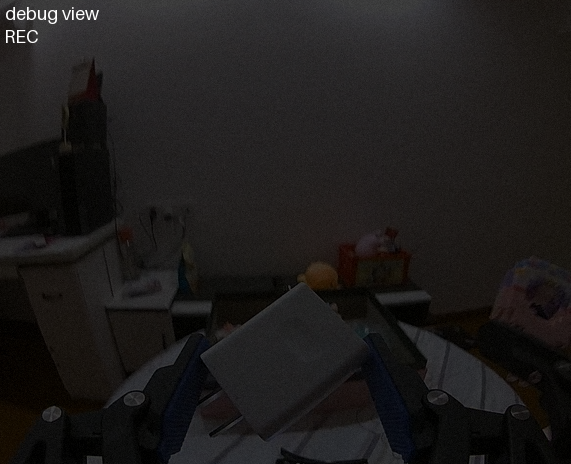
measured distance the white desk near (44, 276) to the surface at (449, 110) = 2.11 m.
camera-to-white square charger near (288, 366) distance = 0.09 m.
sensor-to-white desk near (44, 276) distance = 0.85 m.
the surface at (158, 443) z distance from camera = 0.06 m.
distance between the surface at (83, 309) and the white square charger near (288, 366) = 1.13 m.
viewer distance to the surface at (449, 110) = 1.46 m.
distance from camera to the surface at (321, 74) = 1.34 m.
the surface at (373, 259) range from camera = 1.35 m.
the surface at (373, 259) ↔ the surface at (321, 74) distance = 0.93 m.
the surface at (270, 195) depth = 1.45 m.
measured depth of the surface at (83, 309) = 0.91 m.
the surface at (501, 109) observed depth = 1.49 m.
